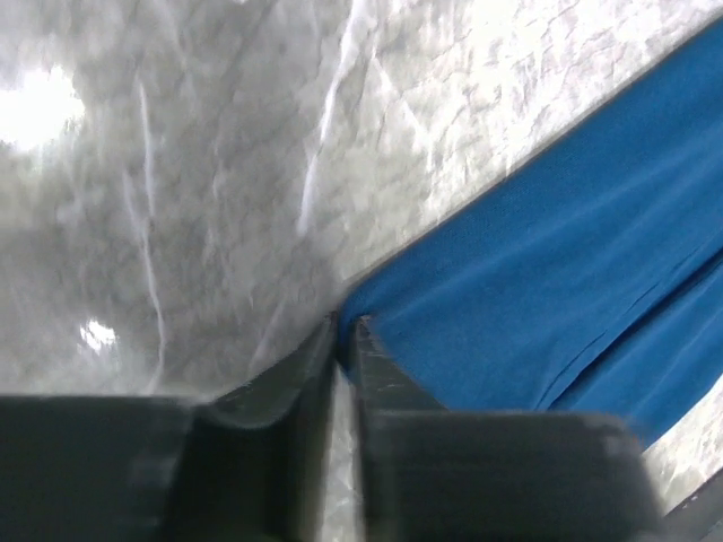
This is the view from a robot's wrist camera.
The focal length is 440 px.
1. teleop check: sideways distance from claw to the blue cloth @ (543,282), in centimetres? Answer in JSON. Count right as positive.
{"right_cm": 8.3}
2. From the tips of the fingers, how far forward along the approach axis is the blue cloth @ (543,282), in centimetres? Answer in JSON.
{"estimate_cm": 3.4}
